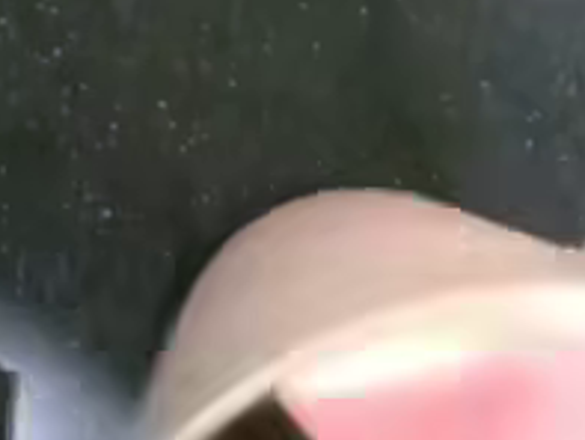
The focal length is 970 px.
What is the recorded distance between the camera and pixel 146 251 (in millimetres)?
150

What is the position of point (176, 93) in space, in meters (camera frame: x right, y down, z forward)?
(-0.018, -0.019, 0.148)

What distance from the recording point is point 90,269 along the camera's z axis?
5.74 inches

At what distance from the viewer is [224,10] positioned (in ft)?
0.493

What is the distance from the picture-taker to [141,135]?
14.6cm

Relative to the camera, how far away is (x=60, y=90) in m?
0.139

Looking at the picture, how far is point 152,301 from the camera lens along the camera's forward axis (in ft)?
0.497

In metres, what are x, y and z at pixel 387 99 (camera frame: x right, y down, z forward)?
(0.015, -0.020, 0.167)

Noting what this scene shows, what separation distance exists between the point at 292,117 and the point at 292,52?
0.41 inches

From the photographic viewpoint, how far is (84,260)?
0.145 metres

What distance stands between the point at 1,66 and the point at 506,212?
0.094 meters

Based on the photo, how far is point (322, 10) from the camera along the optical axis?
0.520 feet

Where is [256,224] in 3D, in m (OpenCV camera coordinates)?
(-0.006, 0.001, 0.158)

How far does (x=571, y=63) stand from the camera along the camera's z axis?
18.5 centimetres
